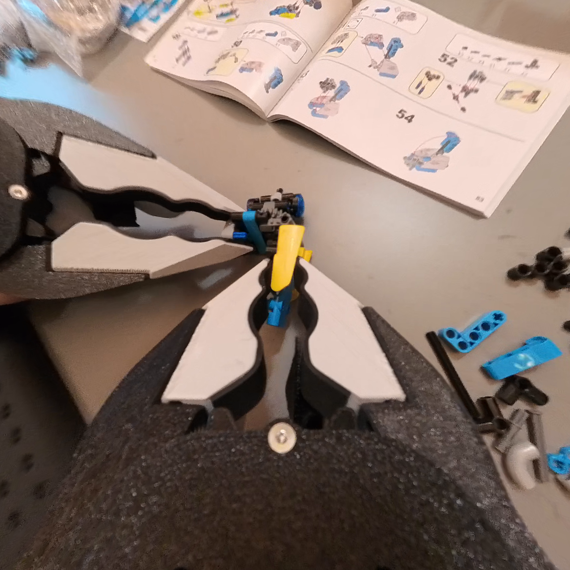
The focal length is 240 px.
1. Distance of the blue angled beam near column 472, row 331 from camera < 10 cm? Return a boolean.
False
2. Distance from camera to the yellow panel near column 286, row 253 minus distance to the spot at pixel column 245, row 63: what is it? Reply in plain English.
Looks like -7.1 cm.
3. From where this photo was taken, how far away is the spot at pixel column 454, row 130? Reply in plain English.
16.5 cm from the camera.
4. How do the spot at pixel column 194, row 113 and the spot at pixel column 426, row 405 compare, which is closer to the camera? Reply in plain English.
The closer one is the spot at pixel column 426, row 405.
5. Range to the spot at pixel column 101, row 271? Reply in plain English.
About 12.1 cm from the camera.
